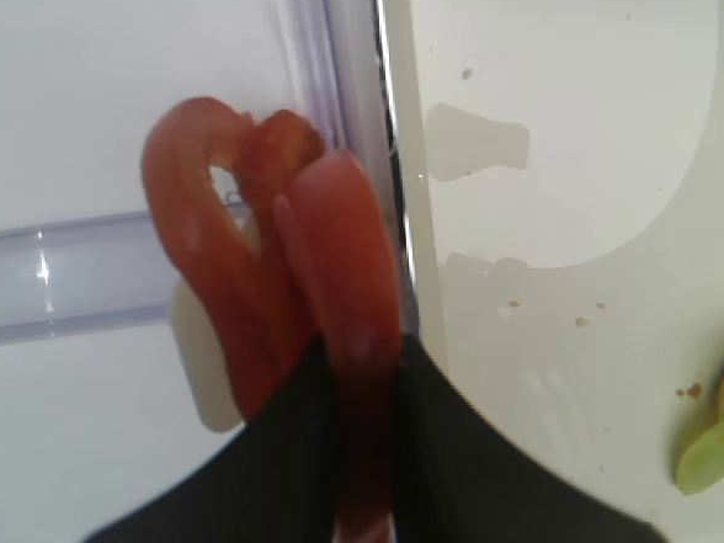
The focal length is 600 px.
In the real scene, point 154,190 and point 305,420 are separated by 5.6cm, point to point.
In the real scene, point 394,456 and point 647,406 are separated by 13.0cm, point to point.
In the real scene, point 190,480 and point 54,110 are separated by 12.7cm, point to point.
The depth of point 54,110 minus the depth of point 394,456 comes out to 5.5cm.
Point 20,154 lies at roughly 16.4cm from the camera.
